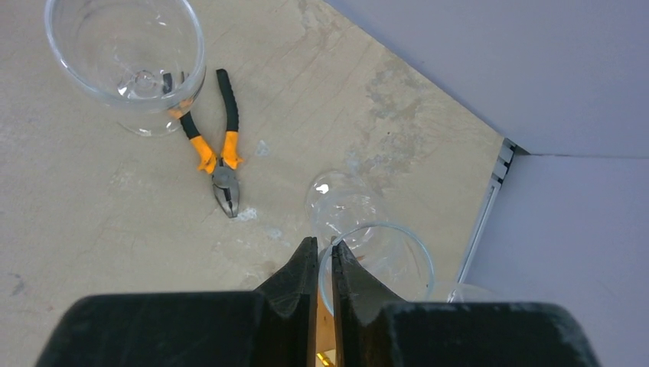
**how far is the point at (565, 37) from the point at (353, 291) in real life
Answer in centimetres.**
33 centimetres.

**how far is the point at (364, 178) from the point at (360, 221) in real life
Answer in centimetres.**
5 centimetres.

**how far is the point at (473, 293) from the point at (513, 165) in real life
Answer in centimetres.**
23 centimetres.

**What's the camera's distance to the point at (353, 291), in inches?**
3 inches.

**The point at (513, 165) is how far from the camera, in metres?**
0.56 metres.

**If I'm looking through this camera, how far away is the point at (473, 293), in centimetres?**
52 centimetres.

